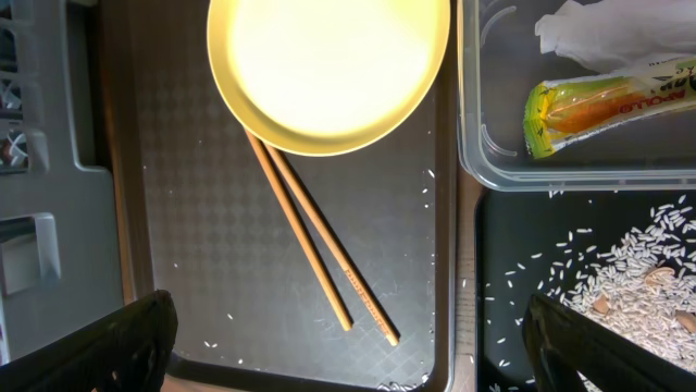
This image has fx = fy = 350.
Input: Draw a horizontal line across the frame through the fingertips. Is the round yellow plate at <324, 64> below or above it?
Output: The round yellow plate at <324, 64> appears above the fingertips in the frame.
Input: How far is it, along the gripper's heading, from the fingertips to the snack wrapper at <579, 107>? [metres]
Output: That'd be 0.151 metres.
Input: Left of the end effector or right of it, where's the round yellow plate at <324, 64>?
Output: Confirmed: left.
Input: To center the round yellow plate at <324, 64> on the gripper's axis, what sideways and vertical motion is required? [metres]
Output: Move the gripper 0.017 metres to the left and 0.049 metres up.
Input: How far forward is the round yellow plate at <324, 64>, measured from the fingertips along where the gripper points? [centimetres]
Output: Still 22.3 centimetres.
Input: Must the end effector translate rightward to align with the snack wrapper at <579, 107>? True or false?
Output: True
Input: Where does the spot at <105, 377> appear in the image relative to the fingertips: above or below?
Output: The spot at <105, 377> appears below the fingertips in the image.
